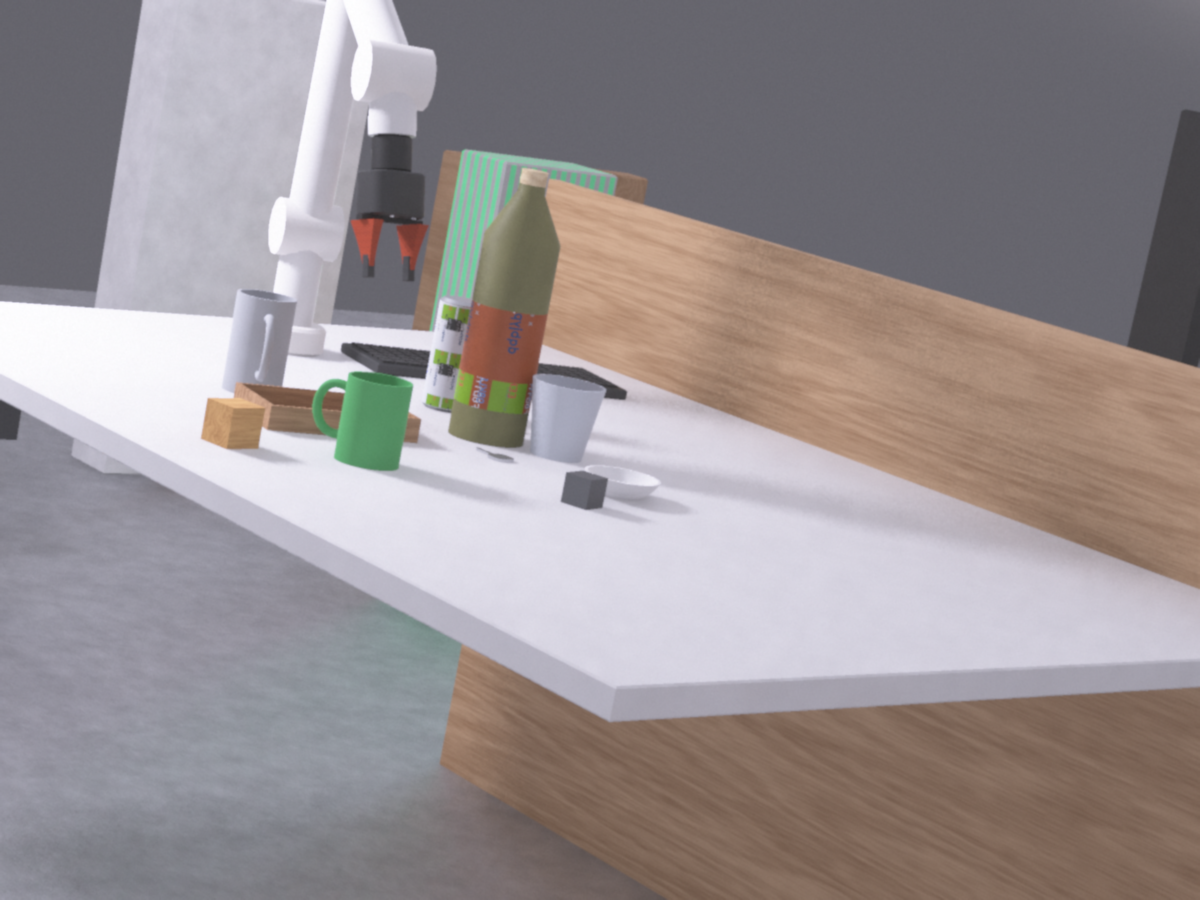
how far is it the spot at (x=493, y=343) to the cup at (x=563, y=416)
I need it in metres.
0.11 m
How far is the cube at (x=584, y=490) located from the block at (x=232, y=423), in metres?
0.37 m
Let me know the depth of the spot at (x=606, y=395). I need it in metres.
3.40 m
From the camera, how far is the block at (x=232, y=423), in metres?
2.63 m
